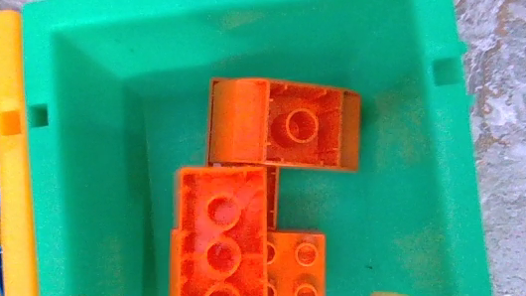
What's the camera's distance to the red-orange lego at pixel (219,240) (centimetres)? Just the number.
13.6
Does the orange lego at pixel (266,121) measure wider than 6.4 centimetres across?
no
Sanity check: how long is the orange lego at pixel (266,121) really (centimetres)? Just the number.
6.0
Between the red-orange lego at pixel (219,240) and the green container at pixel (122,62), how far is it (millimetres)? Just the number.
73
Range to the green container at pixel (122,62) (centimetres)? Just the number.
14.0
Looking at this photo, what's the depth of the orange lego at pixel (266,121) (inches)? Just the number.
5.6
